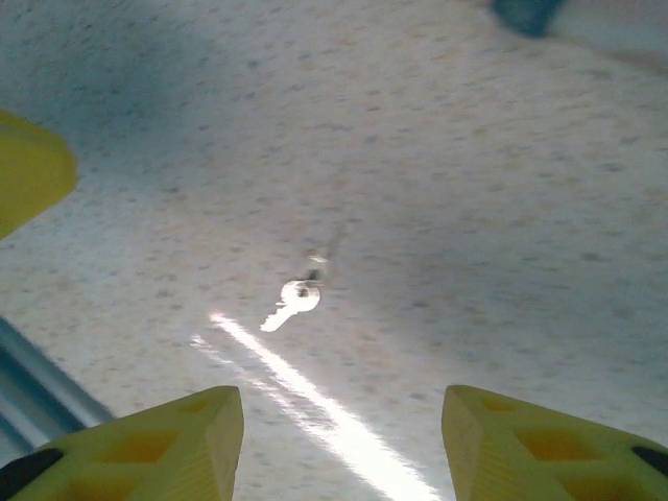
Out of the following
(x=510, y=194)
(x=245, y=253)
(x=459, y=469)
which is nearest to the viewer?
(x=459, y=469)

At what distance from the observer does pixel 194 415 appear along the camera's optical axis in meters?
0.076

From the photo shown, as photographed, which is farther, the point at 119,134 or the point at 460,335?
the point at 119,134

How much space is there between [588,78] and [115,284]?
243mm

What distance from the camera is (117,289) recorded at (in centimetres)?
21.5

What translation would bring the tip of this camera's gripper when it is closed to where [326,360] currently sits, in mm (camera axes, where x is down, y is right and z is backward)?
(14, -6, -93)

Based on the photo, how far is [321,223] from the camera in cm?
19.0

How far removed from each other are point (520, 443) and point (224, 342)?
15.7 centimetres

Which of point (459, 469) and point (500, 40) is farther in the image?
point (500, 40)

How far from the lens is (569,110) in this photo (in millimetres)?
167

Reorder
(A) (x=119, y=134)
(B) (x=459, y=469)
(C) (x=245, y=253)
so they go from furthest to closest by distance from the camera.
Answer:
1. (A) (x=119, y=134)
2. (C) (x=245, y=253)
3. (B) (x=459, y=469)

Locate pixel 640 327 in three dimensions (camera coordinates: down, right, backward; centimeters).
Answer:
(2.8, 11.9, -15.7)

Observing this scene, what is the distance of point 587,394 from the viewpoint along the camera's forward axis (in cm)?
16.1

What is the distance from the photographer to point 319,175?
19.1cm

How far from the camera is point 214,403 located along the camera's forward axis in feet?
0.264

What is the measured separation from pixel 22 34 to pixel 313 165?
7.93 inches

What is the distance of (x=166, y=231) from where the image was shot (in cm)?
21.0

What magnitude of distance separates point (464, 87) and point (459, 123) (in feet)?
0.054

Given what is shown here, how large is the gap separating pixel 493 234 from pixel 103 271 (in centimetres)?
19.7

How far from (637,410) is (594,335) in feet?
0.104

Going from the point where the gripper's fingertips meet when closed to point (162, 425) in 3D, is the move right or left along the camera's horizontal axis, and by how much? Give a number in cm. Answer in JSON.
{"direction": "left", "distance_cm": 3.2}

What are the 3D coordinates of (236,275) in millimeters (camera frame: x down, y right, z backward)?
(10, -48, -199)

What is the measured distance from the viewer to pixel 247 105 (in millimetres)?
202

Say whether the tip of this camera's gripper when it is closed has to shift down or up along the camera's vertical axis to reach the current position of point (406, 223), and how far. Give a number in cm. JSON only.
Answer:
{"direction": "up", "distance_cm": 4.8}

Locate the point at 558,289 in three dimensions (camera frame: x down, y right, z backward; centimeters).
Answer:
(1.4, 9.1, -16.5)

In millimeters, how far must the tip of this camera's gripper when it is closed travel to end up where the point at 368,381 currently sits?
92

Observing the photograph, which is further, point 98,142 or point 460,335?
point 98,142
